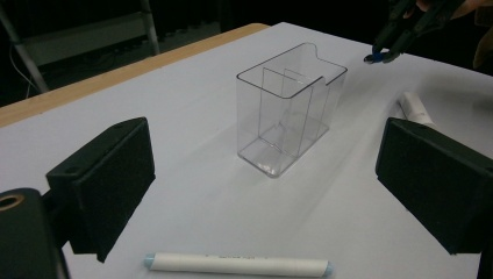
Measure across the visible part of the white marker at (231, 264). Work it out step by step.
Real size ~ 15.0 cm
Edge pixels: (144, 261), (332, 269)
Size in pixels = sqrt((332 - 144)**2 + (269 - 261)**2) = 188 px
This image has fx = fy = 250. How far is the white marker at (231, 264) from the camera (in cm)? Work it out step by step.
Distance from the camera = focal length * real size / size in pixels = 250 * 15.0 / 188 = 19.9 cm
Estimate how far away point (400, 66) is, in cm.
49.6
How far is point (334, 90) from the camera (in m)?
0.28
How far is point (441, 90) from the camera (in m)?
0.43
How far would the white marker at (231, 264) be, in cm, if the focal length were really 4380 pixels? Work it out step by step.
Distance from the camera = focal length * real size / size in pixels = 4380 * 15.0 / 188 = 349.5 cm
